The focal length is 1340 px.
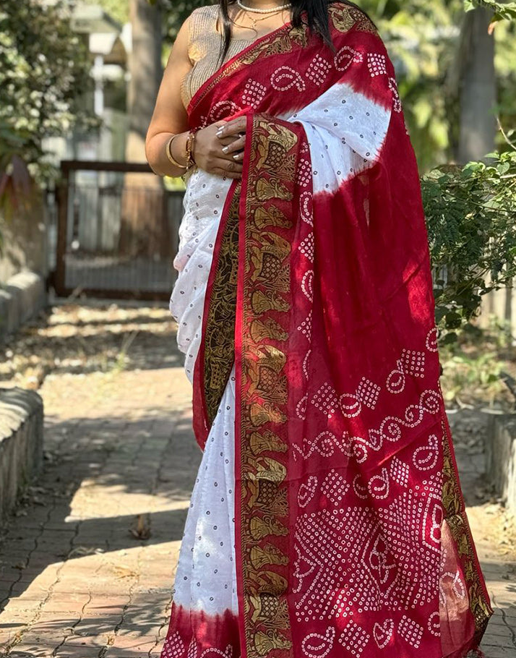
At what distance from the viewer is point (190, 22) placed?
3553 mm

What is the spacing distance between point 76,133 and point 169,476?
43.5ft

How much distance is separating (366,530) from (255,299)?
2.08 ft

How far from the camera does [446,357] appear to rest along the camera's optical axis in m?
8.52

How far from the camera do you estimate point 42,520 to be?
18.2 ft

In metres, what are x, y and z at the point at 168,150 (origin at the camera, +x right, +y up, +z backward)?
(-0.24, 0.47, -3.54)

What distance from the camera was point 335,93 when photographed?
3352mm

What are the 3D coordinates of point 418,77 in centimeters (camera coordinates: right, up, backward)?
(254, 399, -2115)

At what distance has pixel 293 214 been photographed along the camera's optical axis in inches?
131

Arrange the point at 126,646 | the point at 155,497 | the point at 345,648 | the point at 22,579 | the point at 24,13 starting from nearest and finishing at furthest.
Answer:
the point at 345,648, the point at 126,646, the point at 22,579, the point at 155,497, the point at 24,13

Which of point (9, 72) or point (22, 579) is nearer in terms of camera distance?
point (22, 579)

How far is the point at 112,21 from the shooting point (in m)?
18.5

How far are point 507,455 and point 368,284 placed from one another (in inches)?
108

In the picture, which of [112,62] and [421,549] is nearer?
[421,549]

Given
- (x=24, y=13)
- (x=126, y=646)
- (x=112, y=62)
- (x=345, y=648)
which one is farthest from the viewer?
(x=112, y=62)

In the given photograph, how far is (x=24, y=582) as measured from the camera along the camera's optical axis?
15.3 feet

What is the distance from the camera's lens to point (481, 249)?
4.20m

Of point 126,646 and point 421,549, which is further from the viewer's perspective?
point 126,646

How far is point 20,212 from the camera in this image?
1230 centimetres

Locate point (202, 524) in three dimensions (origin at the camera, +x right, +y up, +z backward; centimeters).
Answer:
(-14, -49, -336)

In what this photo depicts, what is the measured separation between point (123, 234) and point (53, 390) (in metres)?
4.47

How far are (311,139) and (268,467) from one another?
2.67ft

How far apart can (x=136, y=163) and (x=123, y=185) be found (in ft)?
0.85
